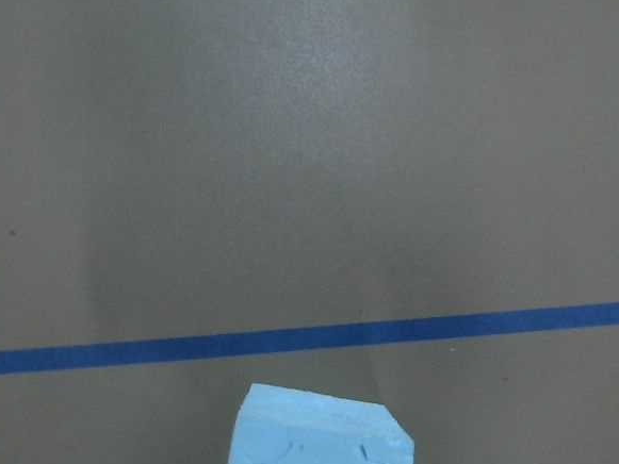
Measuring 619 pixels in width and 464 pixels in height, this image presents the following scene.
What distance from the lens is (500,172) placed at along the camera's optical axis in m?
0.23

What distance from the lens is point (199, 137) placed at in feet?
0.75

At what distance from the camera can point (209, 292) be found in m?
0.22

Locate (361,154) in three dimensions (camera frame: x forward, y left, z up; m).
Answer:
(0.229, -0.024, 0.036)

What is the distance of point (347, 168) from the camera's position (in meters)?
0.23

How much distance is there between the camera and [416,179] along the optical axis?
228 mm

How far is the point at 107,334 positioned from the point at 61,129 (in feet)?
0.32

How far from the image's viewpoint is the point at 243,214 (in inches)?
8.82

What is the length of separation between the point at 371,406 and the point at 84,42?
212 mm

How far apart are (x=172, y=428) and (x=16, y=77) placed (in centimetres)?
17.6

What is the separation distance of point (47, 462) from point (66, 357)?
0.146ft

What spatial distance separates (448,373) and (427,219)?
2.73 inches

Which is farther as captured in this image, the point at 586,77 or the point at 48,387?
the point at 586,77

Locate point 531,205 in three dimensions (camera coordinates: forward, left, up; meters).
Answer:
(0.228, -0.103, 0.012)

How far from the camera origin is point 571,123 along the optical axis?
23.3cm

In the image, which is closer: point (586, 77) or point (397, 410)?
point (397, 410)

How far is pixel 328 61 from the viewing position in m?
0.23

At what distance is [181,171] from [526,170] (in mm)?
161

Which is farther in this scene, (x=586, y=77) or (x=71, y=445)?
(x=586, y=77)

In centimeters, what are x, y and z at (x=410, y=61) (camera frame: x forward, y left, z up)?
(23.5, -4.8, 8.2)

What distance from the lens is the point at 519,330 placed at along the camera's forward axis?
222 mm
